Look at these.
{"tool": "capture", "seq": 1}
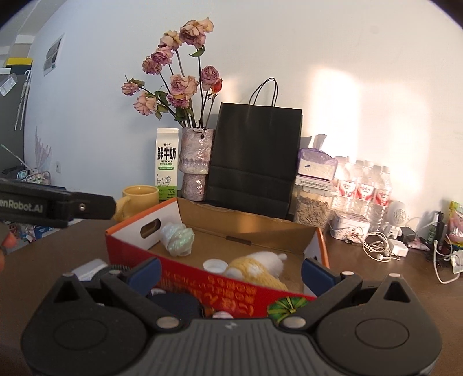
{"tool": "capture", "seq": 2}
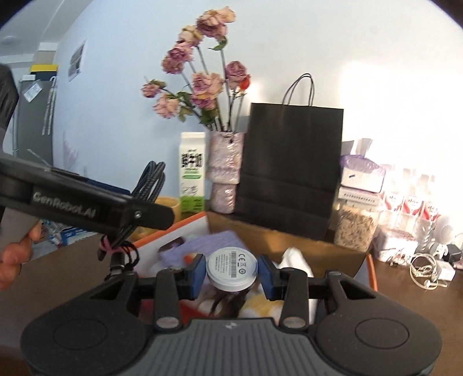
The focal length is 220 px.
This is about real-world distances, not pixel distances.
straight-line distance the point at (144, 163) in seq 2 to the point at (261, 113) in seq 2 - 65.5 cm
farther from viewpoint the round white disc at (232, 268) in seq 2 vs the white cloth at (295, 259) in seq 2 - the white cloth
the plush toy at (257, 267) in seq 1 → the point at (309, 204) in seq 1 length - 34.2 cm
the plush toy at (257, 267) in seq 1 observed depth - 28.5 cm
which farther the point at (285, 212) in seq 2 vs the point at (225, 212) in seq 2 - the point at (225, 212) in seq 2
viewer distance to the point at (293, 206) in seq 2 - 52.3 cm
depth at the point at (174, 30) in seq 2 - 68.3 cm
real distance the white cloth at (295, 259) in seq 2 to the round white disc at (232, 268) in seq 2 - 11.2 cm
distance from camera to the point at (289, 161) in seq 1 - 55.3 cm
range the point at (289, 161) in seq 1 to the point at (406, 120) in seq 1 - 44.3 cm
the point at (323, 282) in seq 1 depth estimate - 10.0 cm
